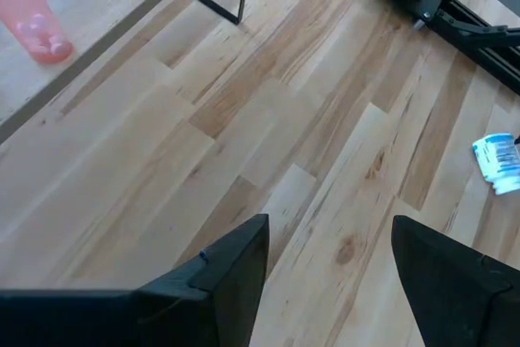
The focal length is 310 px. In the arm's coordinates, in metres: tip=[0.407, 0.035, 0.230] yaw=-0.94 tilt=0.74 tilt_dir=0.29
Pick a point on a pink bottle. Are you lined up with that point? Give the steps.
Pink bottle: at (27, 15)
Where the gripper would land if it went straight down: (251, 268)
Offset right in the image ≈ -0.164 m
Offset up in the image ≈ 0.136 m
Image right, in the arm's axes = (cos(yaw), sin(yaw)) = (cos(-0.94), sin(-0.94)) = (0.590, -0.808)
Image up, in the arm's axes = (-sin(yaw), cos(yaw)) = (0.808, 0.590)
Move = offset right × image right + offset up × image up = -0.164 × (0.590, -0.808) + 0.136 × (0.808, 0.590) = (0.013, 0.213) m
New position = tip + move = (0.407, 0.035) + (0.013, 0.213) = (0.420, 0.248) m
Distance to move = √(0.013² + 0.213²) = 0.213 m
Lined up (within 0.02 m)? 0.213 ≥ 0.02, so no
